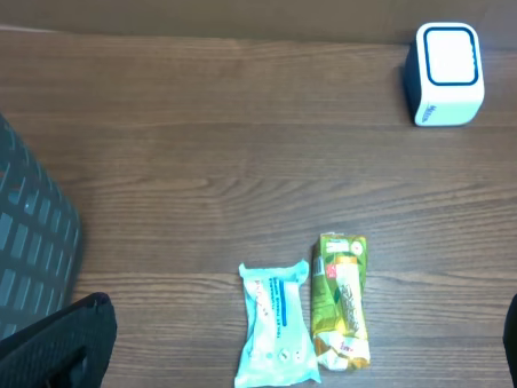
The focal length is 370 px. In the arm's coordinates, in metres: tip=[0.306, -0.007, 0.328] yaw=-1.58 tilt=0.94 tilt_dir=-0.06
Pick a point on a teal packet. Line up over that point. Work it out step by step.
Teal packet: pixel (277, 364)
Spot straight below the gripper: (277, 360)
Offset right in the image: about 0.000 m
Offset up in the image: about -0.004 m
Image right, in the arm's axes = (cos(yaw), sin(yaw)) = (cos(-1.58), sin(-1.58)) = (-0.009, -1.000)
Image up, in the arm's axes = (-sin(yaw), cos(yaw)) = (1.000, -0.009)
Move = offset right * image right + offset up * image up = 0.000 * (-0.009, -1.000) + (-0.004) * (1.000, -0.009) = (-0.004, 0.000) m
Target = tip + move = (0.306, -0.007) + (-0.004, 0.000) = (0.302, -0.007) m
Distance to move = sqrt((-0.004)^2 + 0.000^2) = 0.004 m
Already lined up (within 0.02 m)? 0.004 < 0.02, so yes
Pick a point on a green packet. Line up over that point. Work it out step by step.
Green packet: pixel (341, 251)
Spot straight below the gripper: (277, 360)
Offset right in the image: about 0.063 m
Offset up in the image: about 0.107 m
Image right, in the arm's axes = (cos(yaw), sin(yaw)) = (cos(-1.58), sin(-1.58)) = (-0.009, -1.000)
Image up, in the arm's axes = (-sin(yaw), cos(yaw)) = (1.000, -0.009)
Move = offset right * image right + offset up * image up = 0.063 * (-0.009, -1.000) + 0.107 * (1.000, -0.009) = (0.106, -0.064) m
Target = tip + move = (0.306, -0.007) + (0.106, -0.064) = (0.412, -0.071) m
Distance to move = sqrt(0.106^2 + (-0.064)^2) = 0.124 m
Already lined up (within 0.02 m)? 0.124 >= 0.02, so no
